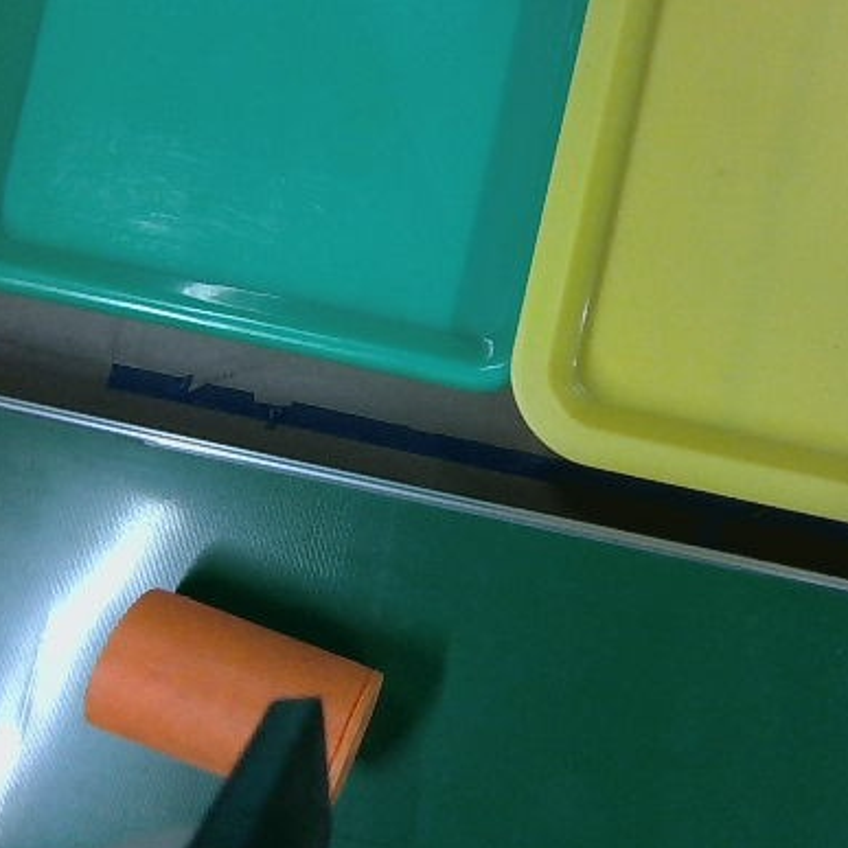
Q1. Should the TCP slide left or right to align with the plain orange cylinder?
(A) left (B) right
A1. (A)

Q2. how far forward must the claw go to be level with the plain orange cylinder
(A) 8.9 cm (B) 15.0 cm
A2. (B)

